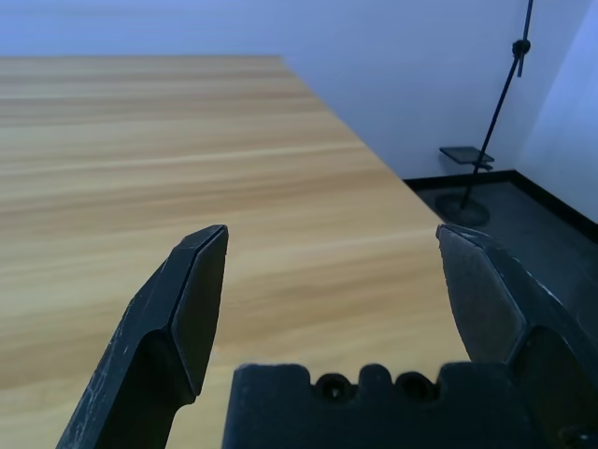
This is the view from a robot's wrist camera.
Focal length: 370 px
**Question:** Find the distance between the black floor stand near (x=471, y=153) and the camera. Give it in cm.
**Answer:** 190 centimetres

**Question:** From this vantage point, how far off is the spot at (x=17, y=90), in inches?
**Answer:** 25 inches

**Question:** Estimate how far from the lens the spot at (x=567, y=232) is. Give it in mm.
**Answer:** 1844 millimetres

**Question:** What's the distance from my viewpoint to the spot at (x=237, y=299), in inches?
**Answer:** 11 inches

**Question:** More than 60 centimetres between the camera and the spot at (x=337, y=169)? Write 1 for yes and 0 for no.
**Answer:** 0

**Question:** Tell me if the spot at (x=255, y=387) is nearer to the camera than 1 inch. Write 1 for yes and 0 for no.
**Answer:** 0

